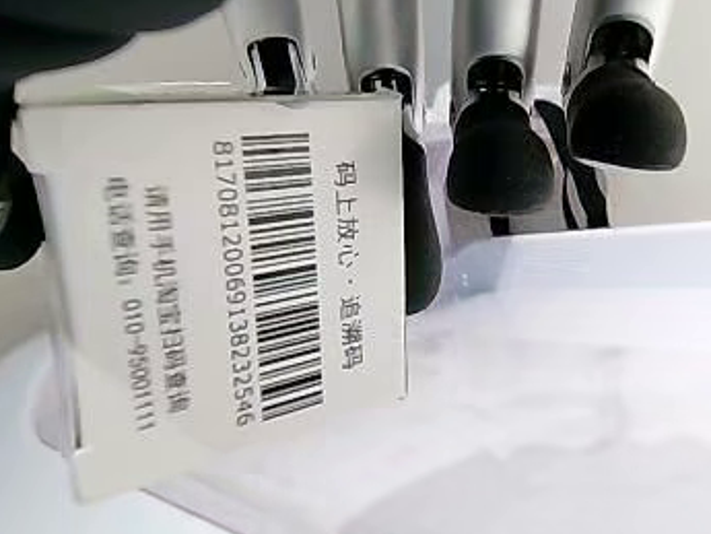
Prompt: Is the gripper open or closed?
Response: Partly closed, around a box

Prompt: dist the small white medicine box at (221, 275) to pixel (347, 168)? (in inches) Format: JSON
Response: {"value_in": 0.9}

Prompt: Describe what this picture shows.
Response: A robotic hand with silver fingers and black rubbery tips is by a white box printed with a barcode and Chinese text, above a blurry white surface.

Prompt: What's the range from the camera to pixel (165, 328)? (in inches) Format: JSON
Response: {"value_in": 3.2}

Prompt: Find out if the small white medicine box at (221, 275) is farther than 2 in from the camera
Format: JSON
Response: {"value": true}

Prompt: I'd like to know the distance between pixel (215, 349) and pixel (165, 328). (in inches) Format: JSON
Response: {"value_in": 0.3}

